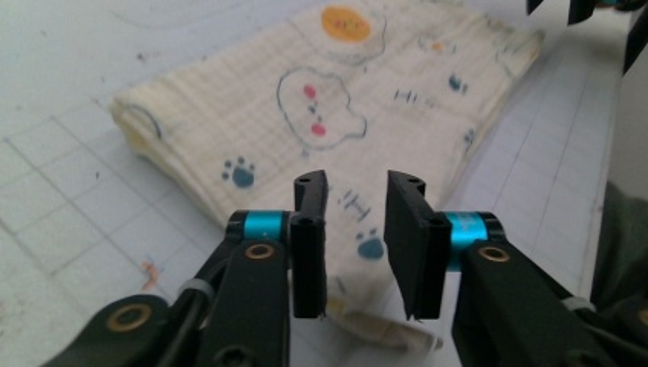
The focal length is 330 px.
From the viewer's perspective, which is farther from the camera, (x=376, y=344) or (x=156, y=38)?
(x=156, y=38)

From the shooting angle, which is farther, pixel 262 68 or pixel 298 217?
pixel 262 68

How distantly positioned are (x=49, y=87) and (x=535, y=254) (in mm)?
254

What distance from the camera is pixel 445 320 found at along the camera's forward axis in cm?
12.7

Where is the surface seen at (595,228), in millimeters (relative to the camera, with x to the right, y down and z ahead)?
(143, 24, 173)

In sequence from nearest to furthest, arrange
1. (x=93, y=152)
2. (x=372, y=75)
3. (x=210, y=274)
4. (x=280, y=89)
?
(x=210, y=274)
(x=93, y=152)
(x=280, y=89)
(x=372, y=75)

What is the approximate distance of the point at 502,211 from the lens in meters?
0.17

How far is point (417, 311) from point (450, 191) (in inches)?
4.29

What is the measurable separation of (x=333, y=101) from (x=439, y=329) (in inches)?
5.25

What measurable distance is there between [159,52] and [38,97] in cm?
6.7

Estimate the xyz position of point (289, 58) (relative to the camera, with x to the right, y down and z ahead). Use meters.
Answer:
(-0.022, -0.078, 0.208)

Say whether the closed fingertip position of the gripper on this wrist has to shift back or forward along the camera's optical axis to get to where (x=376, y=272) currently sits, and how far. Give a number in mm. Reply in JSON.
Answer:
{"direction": "forward", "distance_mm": 22}

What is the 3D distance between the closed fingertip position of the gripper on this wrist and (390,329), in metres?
0.05

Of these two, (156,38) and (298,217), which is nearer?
(298,217)

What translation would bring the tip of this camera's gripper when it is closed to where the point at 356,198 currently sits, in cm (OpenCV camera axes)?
(0.6, -0.1, 4.4)

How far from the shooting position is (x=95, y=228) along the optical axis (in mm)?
127

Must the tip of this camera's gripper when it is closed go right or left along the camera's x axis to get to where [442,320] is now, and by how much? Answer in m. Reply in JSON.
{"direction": "right", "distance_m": 0.037}

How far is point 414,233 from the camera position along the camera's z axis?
7.8cm

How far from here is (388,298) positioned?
0.425 feet

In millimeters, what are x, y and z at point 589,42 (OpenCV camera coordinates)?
(262, -140, 326)

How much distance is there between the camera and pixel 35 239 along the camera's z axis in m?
0.12

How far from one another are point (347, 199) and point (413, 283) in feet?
0.27

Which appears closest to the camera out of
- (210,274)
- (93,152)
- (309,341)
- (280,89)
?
(210,274)

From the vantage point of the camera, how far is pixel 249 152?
16.2 centimetres

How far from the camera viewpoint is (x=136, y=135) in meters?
0.15

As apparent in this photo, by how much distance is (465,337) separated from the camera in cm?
7.1

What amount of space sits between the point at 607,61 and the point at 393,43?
21.5cm
